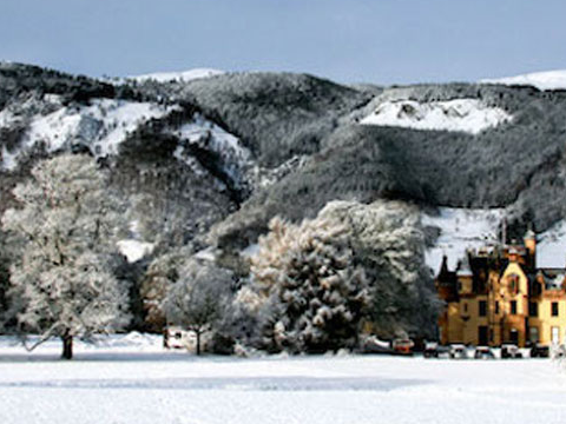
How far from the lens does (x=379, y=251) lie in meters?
67.6

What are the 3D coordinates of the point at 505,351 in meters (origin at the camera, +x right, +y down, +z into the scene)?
(13.70, 8.58, 65.36)

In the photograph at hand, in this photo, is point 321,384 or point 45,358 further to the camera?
point 45,358

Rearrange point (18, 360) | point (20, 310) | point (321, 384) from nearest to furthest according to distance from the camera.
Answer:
point (321, 384) < point (18, 360) < point (20, 310)

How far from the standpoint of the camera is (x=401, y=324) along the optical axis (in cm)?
6781

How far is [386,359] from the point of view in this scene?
5620 cm

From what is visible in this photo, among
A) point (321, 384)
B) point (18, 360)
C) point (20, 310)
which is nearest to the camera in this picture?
point (321, 384)

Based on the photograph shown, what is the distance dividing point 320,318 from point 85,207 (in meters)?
15.5

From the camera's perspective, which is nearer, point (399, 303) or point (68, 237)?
point (68, 237)

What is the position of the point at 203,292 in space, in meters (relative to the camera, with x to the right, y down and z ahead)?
(-4.51, 4.56, 60.30)

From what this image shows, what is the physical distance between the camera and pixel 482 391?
111 ft

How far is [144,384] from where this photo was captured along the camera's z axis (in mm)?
35225

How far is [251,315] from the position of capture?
6024cm

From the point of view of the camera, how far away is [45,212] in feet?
169

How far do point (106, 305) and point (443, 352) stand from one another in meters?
27.0

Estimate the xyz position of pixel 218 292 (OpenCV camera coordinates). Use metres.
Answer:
(-3.67, 4.60, 60.82)

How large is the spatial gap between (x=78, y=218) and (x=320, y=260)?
15783 millimetres

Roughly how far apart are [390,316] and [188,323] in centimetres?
1370

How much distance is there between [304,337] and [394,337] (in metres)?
10.9

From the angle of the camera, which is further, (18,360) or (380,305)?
(380,305)

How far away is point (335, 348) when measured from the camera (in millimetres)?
62575

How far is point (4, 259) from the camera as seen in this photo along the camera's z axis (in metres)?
80.0

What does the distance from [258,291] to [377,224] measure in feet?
32.3
